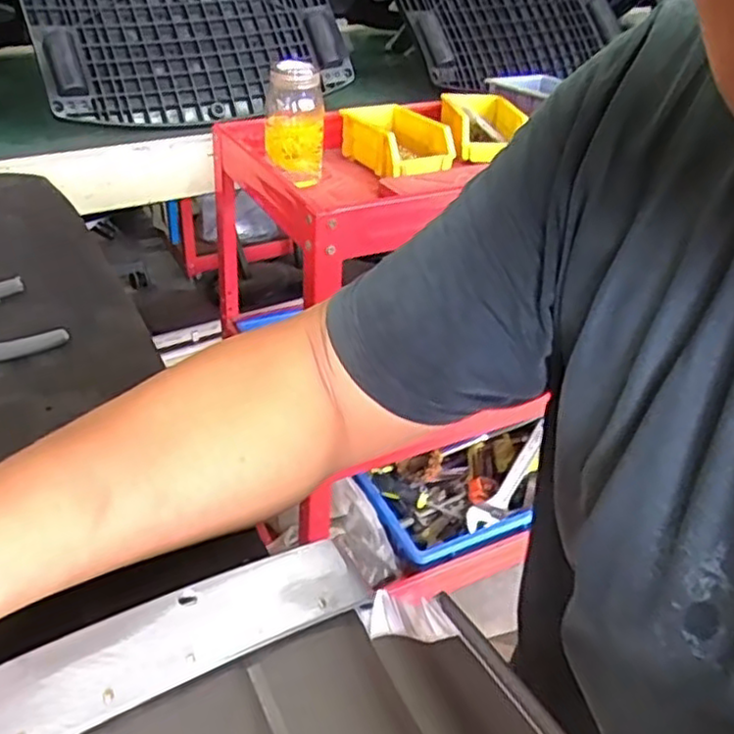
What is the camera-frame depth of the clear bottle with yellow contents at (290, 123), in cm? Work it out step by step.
Edges: (301, 61), (296, 186)
Physical span parallel to the image plane ≈ 17.2 cm
Span in the image = √((301 - 296)² + (186 - 61)²) = 125 px
Focal length ≈ 690 px
Distance = focal length × physical span / span in the image = 690 × 17.2 / 125 = 94.9 cm
